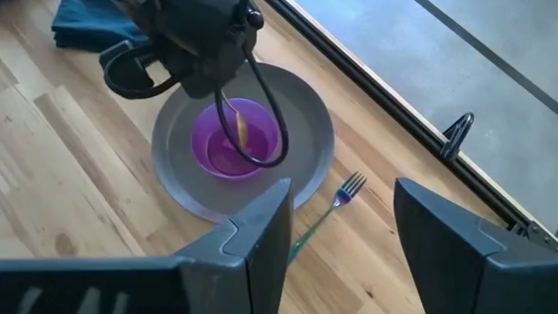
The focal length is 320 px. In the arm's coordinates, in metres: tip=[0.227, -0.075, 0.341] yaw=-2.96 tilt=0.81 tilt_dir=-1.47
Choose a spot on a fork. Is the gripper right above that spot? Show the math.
Fork: pixel (347, 191)
Where the gripper would land: (298, 267)
Error right in the image ≈ 0.070 m
Error up in the image ≈ 0.108 m
Image right, in the arm's axes = (cos(yaw), sin(yaw)) = (cos(-2.96), sin(-2.96)) = (-0.984, -0.181)
Image up, in the arm's axes = (-sin(yaw), cos(yaw)) = (0.181, -0.984)
Move = error right × image right + error up × image up = 0.070 × (-0.984, -0.181) + 0.108 × (0.181, -0.984) = (-0.049, -0.119) m
Target = tip + move = (0.227, -0.075) + (-0.049, -0.119) = (0.178, -0.194) m
Length of the move = √((-0.049)² + (-0.119)²) = 0.129 m
Lined up (within 0.02 m)? 0.129 ≥ 0.02, so no
